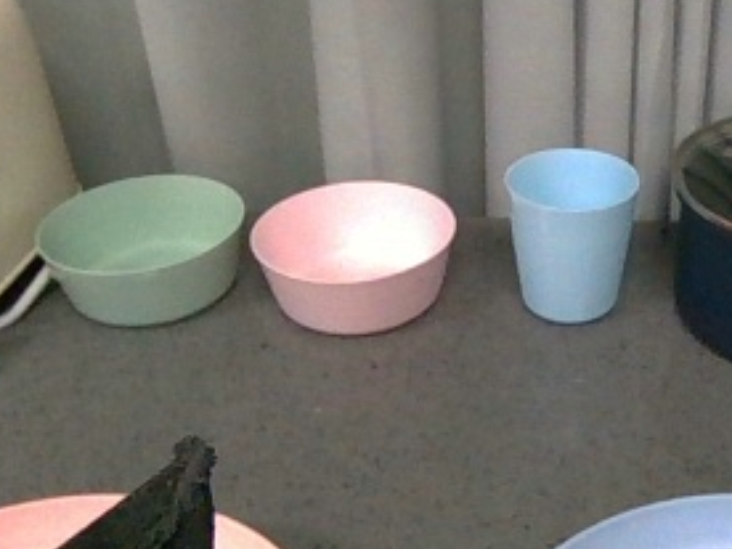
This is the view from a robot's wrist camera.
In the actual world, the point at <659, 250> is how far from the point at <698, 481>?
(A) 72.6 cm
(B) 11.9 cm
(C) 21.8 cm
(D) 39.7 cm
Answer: C
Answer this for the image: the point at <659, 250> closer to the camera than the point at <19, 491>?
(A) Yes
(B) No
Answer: B
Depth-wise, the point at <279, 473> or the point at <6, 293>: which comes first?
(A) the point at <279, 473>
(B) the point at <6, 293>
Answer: A
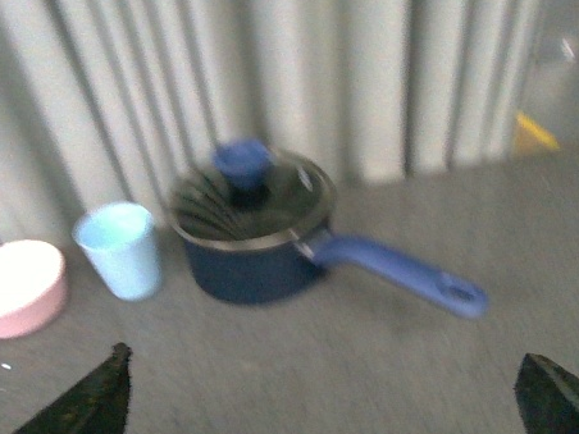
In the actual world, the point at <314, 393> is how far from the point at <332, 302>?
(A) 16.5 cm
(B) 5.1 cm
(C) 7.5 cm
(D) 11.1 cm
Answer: D
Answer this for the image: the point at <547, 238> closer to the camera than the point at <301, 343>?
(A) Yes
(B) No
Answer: B
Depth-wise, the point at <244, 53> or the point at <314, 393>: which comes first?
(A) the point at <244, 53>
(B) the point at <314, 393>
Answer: B
